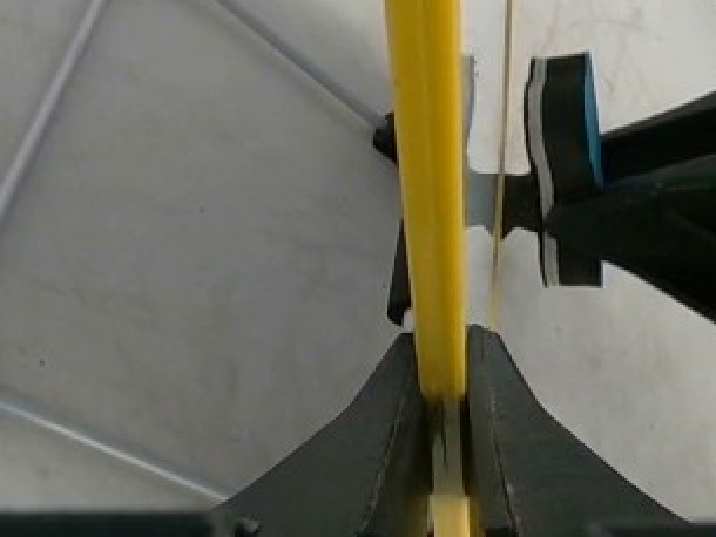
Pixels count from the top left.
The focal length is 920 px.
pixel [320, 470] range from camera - 9.1 centimetres
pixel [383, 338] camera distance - 29.6 centimetres
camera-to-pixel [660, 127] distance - 28.7 centimetres
